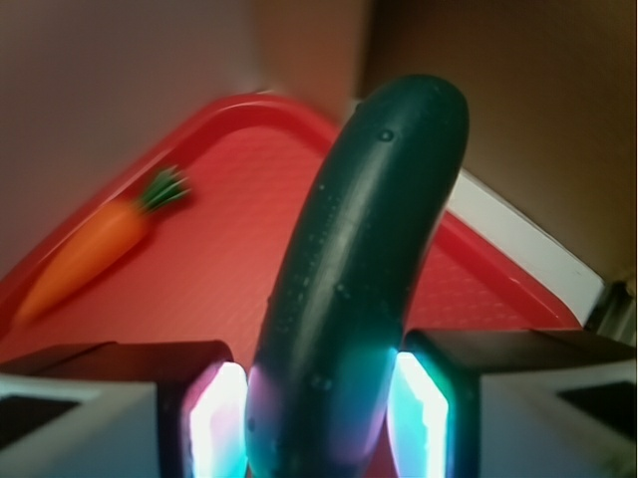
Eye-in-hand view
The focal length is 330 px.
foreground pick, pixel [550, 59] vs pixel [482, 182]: pixel [550, 59]
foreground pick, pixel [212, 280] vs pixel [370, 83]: pixel [212, 280]
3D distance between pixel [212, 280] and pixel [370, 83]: 19.4cm
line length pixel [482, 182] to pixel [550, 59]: 10.0cm
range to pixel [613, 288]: 20.9cm
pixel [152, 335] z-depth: 19.9cm
